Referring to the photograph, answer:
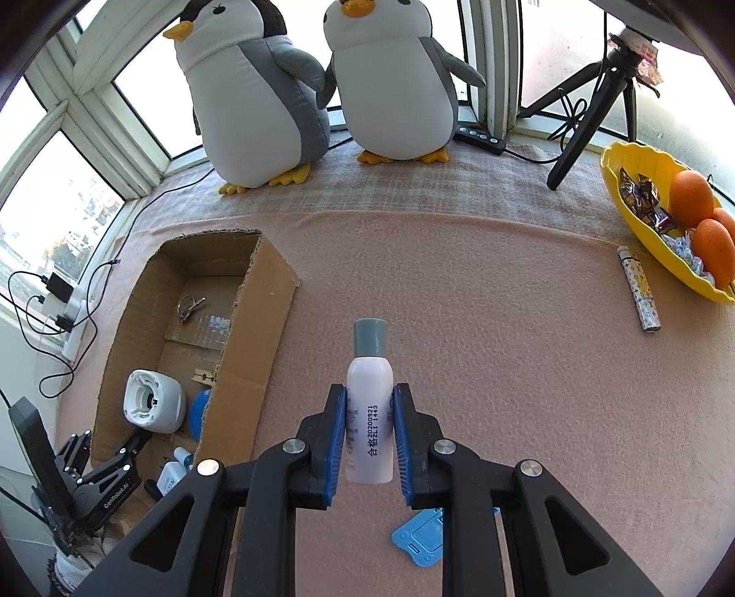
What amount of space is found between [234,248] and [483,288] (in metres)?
0.21

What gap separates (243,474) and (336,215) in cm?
24.8

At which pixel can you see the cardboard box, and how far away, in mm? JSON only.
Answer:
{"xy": [257, 349], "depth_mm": 190}

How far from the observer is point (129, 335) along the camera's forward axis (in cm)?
21.5

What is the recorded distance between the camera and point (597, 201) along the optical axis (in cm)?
21.2

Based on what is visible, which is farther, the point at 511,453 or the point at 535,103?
the point at 535,103

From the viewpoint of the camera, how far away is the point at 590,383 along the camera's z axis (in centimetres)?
15.4

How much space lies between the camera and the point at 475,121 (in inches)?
11.01

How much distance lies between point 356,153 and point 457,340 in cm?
26.8

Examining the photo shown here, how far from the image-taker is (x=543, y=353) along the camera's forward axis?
0.17 m

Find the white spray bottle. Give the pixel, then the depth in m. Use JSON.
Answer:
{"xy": [370, 413], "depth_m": 0.109}

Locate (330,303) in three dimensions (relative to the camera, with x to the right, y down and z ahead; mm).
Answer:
(-31, -13, 228)

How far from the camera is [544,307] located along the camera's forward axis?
0.18 metres

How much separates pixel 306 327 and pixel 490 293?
146 mm

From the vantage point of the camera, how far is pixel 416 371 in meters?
0.19

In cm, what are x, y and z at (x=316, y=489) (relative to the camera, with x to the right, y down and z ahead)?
(-1.4, 4.4, 6.4)

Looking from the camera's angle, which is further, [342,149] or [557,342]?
[342,149]

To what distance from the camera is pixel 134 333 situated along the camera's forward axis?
0.22 metres

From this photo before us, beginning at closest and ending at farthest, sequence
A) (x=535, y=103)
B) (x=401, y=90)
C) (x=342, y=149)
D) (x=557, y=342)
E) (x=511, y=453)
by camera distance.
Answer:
(x=511, y=453)
(x=557, y=342)
(x=401, y=90)
(x=535, y=103)
(x=342, y=149)
